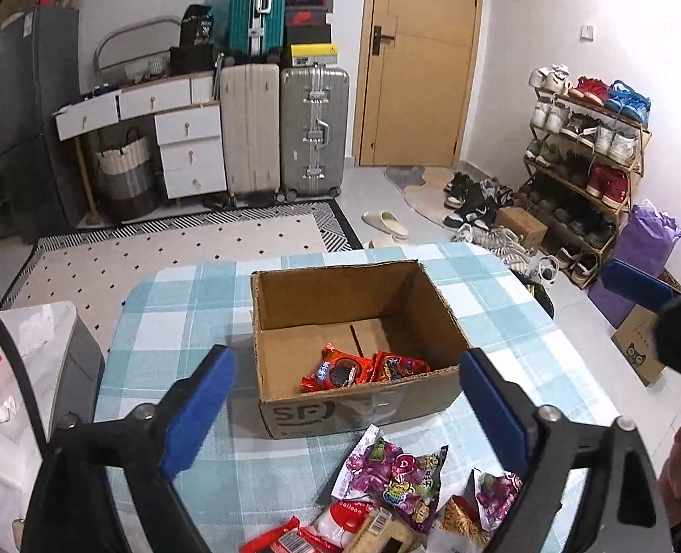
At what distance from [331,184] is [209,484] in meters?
1.865

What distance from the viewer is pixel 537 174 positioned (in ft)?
5.840

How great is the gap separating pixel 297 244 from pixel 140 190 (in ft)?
3.713

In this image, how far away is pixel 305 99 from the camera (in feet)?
5.099

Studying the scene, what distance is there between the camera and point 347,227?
1.728m

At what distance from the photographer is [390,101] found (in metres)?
2.105

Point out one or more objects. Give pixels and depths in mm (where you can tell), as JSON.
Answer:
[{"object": "shoe rack", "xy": [584, 162], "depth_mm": 1349}, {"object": "white side table", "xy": [44, 331]}, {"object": "dotted rug", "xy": [183, 252], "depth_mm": 1500}, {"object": "open cardboard box", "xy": [356, 402], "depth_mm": 281}, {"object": "checked tablecloth", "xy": [168, 311], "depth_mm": 475}]

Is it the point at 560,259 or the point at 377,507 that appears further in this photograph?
the point at 560,259

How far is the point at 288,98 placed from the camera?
5.034ft

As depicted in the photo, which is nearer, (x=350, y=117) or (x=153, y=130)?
(x=153, y=130)

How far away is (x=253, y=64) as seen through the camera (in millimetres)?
1370

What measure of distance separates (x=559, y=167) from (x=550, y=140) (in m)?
0.264

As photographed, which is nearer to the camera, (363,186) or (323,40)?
(323,40)

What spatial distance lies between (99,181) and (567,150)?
317.7cm

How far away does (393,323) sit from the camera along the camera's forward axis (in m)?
0.473

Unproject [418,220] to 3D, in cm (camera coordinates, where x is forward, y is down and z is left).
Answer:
(179.9, -33.7, -47.5)

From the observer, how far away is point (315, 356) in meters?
0.422

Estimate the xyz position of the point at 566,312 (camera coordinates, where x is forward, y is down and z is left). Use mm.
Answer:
(1307, 206, -1210)
